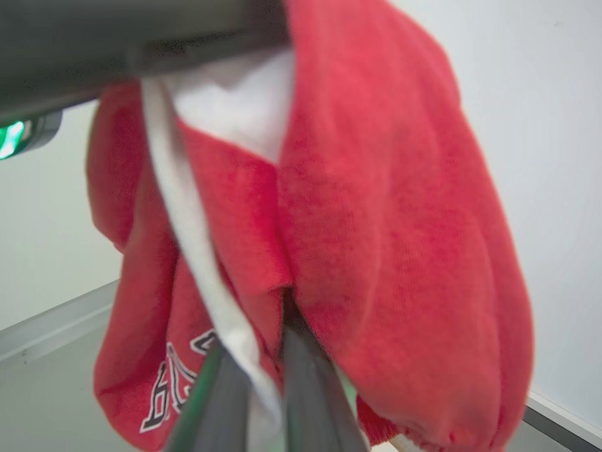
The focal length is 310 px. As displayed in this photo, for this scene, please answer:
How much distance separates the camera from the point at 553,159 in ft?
1.428

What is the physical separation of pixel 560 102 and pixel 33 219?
0.854m

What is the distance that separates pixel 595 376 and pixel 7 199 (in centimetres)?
101.2

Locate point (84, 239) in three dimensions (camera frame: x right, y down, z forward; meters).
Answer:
(-0.463, 0.027, 0.610)

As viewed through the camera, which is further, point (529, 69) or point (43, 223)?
point (43, 223)

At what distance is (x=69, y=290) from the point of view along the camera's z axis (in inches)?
24.32

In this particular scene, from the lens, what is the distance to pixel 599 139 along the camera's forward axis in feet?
1.298

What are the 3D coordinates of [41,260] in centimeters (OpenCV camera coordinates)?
(-52.2, 6.8, 55.9)

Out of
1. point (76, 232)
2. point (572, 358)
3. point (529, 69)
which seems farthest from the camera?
point (76, 232)

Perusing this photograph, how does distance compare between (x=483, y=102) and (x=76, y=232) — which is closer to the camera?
(x=483, y=102)

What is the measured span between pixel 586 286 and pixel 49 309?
0.954 m

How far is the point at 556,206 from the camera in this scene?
45.0 centimetres

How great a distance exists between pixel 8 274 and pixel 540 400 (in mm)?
1008

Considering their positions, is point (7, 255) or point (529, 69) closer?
point (529, 69)

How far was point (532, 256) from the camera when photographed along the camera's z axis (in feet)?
1.613

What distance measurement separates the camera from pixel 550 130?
428 millimetres

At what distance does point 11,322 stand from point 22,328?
28 mm

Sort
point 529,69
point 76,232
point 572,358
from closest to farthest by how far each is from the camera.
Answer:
1. point 529,69
2. point 572,358
3. point 76,232

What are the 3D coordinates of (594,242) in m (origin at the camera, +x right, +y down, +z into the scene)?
(0.396, 0.022, 0.431)

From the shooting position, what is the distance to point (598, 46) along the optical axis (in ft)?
1.210

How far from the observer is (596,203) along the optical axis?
1.368 feet

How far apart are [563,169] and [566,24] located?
6.84 inches

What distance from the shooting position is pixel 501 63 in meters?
0.442
